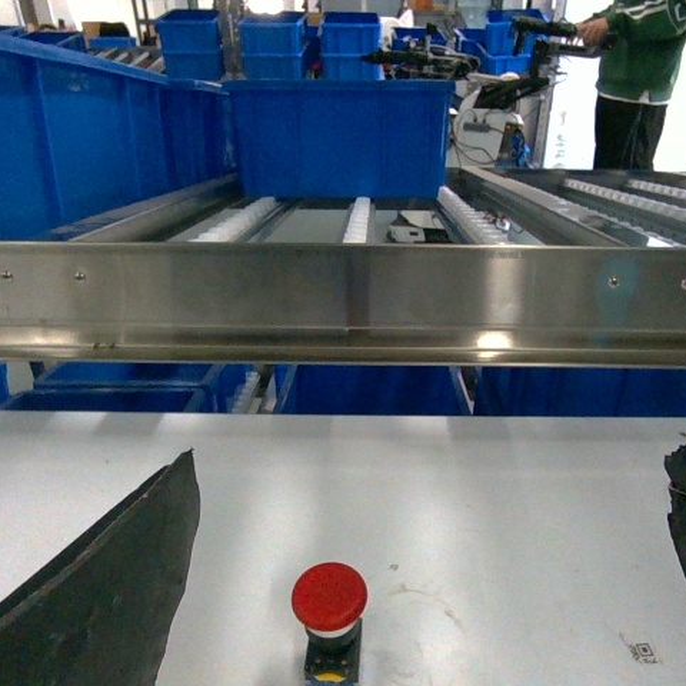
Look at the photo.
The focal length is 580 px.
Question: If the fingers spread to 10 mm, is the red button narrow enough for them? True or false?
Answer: false

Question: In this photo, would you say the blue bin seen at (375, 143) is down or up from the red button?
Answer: up

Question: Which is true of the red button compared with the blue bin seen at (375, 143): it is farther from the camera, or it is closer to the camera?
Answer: closer

